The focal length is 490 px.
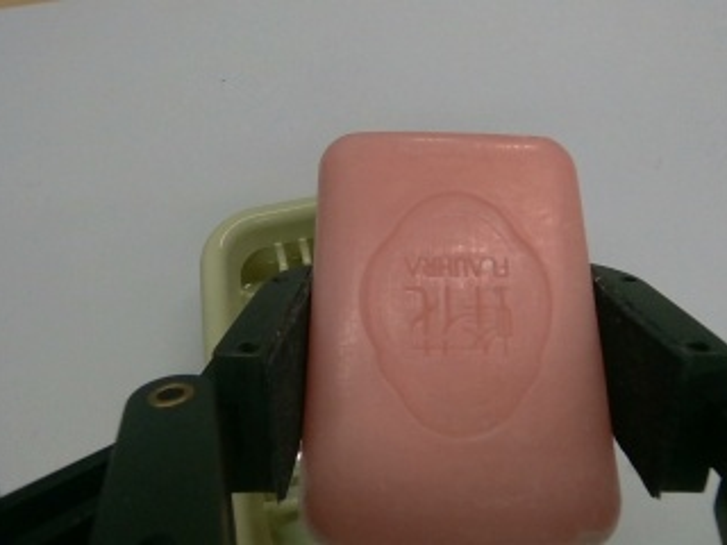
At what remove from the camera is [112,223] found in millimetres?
214

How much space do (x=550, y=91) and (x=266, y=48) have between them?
0.148 m

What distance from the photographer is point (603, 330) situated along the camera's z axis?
0.273 ft

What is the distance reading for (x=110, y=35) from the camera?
0.896 feet

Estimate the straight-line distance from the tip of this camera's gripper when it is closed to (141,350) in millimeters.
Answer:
125

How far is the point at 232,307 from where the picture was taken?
0.535ft

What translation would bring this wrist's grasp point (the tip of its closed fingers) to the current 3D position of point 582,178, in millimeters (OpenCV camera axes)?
(80, -49, 100)

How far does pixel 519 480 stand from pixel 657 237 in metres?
0.165

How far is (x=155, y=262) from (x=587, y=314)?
17.3 cm

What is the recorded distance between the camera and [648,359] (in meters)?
0.071

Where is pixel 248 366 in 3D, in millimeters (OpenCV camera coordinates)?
(-16, 13, 69)

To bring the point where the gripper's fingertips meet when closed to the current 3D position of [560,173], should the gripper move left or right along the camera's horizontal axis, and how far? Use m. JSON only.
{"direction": "right", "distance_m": 0.020}

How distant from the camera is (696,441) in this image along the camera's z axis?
0.068 meters

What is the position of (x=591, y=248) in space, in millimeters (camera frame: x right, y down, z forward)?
(94, -10, 196)

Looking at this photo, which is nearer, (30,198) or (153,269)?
(153,269)

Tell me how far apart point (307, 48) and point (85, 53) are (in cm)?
11.7

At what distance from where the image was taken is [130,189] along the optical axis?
22.3cm

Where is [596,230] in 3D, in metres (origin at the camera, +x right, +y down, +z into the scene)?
(0.097, -0.017, 0.199)

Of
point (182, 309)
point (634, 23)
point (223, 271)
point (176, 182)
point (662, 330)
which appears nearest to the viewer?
point (662, 330)

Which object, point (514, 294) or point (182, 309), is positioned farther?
point (182, 309)

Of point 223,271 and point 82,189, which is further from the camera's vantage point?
point 82,189

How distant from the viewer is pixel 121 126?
0.791 ft

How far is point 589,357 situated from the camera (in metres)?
0.080

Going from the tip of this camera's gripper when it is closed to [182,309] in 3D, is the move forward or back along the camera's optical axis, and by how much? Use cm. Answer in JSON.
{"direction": "forward", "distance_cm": 8.1}

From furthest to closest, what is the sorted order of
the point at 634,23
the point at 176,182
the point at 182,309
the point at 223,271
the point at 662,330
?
the point at 634,23 > the point at 176,182 > the point at 182,309 > the point at 223,271 > the point at 662,330

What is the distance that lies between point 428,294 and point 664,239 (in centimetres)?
16.2
